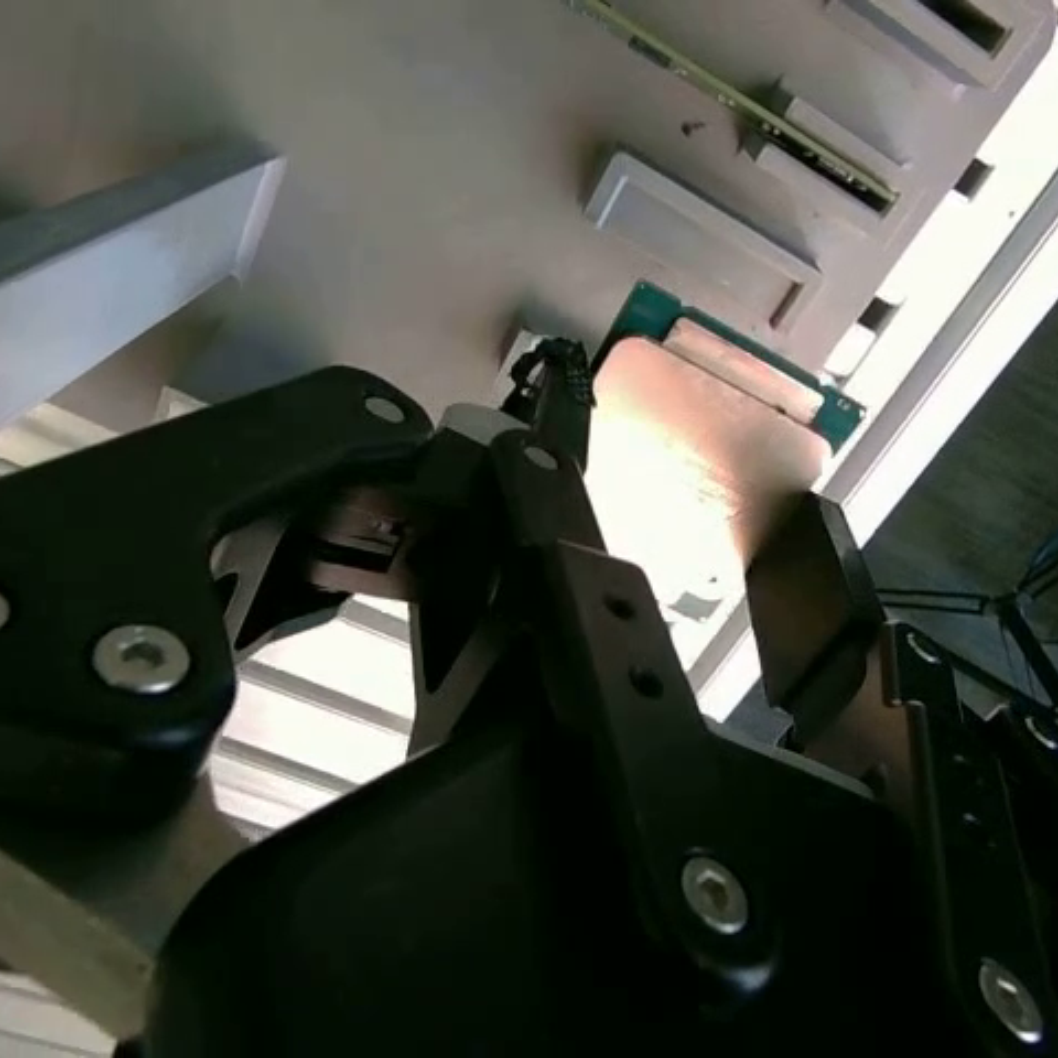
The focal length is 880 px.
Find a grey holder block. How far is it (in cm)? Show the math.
Location: (640, 203)
Endpoints: (600, 182), (806, 300)
Apparent size = √((806 - 600)² + (300 - 182)²) = 237 px
True size ≈ 5.7 cm
Distance from the camera = focal length · true size / apparent size = 880 · 5.7 / 237 = 21.2 cm
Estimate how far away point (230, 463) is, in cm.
8.9
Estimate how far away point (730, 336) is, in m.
0.143
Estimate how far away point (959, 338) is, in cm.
23.7
